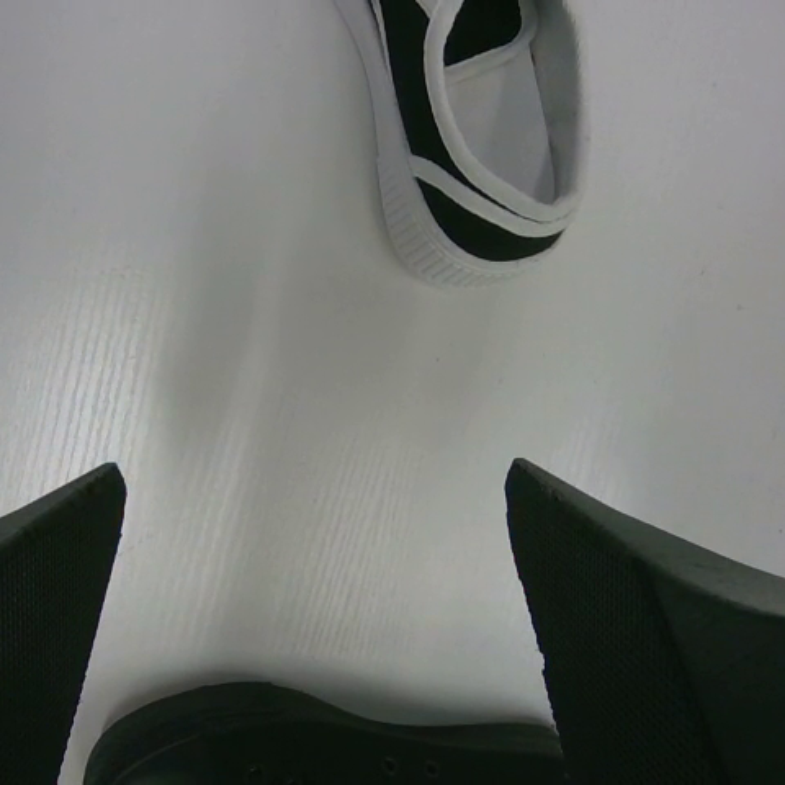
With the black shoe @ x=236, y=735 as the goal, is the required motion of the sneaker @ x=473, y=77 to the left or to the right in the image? left
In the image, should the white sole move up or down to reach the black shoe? down
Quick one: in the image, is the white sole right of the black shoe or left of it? right
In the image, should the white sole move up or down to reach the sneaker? up
